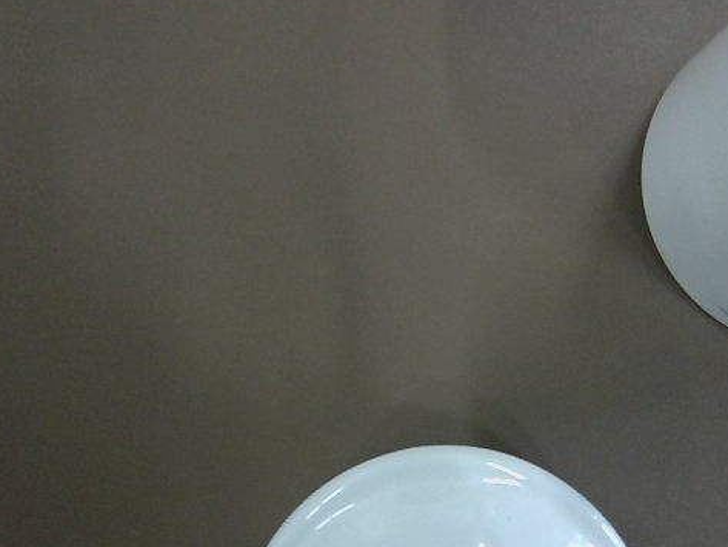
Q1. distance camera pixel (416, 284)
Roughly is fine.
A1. The image puts pixel (416, 284) at a depth of 21 centimetres.

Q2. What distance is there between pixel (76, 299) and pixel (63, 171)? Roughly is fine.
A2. The distance from pixel (76, 299) to pixel (63, 171) is 4 centimetres.

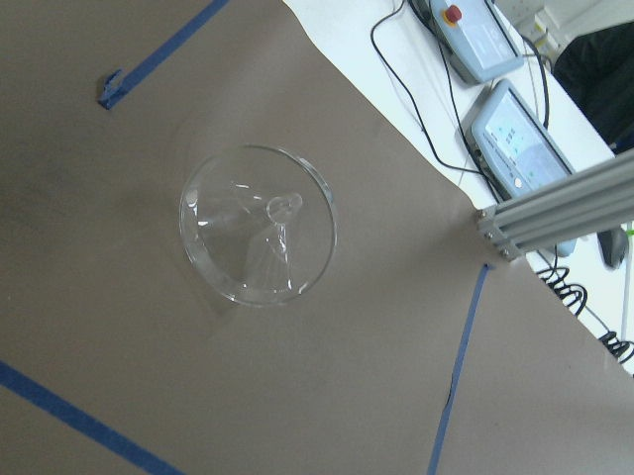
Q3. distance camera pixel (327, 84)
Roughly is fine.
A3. The image puts pixel (327, 84) at a depth of 48 centimetres.

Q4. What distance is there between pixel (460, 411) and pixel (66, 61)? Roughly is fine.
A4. The distance from pixel (460, 411) to pixel (66, 61) is 45 centimetres.

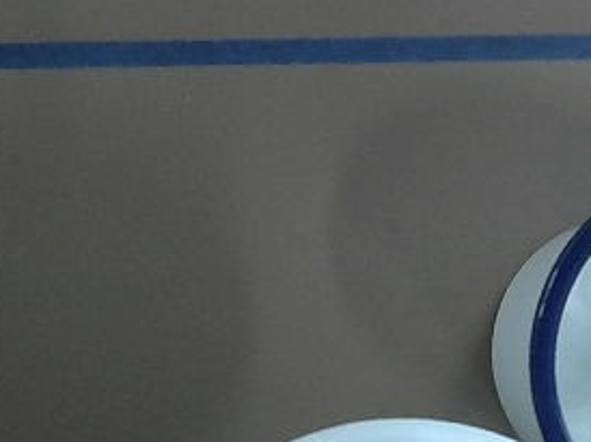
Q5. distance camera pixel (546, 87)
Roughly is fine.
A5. The image puts pixel (546, 87) at a depth of 36 centimetres.

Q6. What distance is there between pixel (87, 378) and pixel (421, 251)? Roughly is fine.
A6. The distance from pixel (87, 378) to pixel (421, 251) is 13 centimetres.

